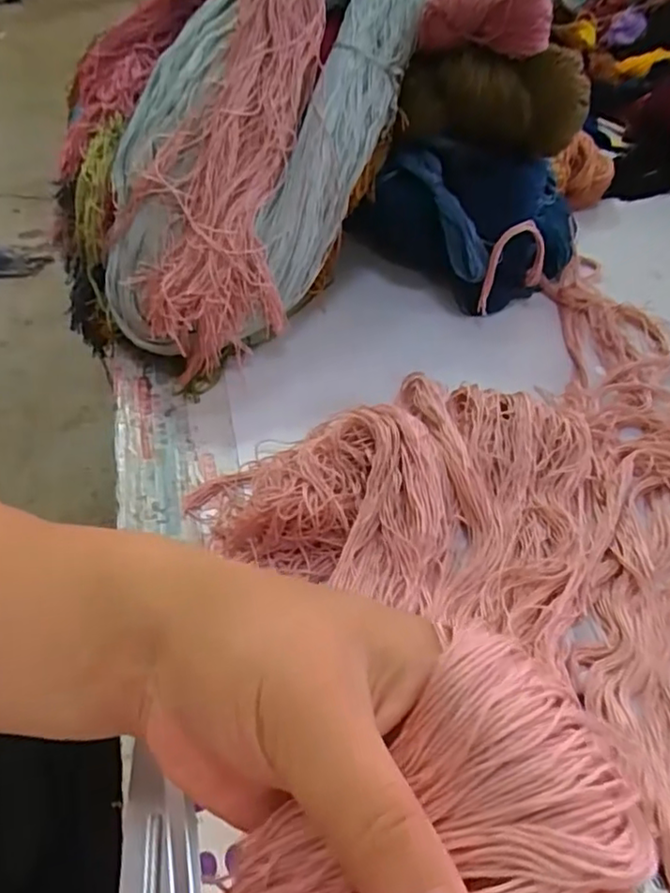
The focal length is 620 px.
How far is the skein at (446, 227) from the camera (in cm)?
53.4
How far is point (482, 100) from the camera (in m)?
0.453
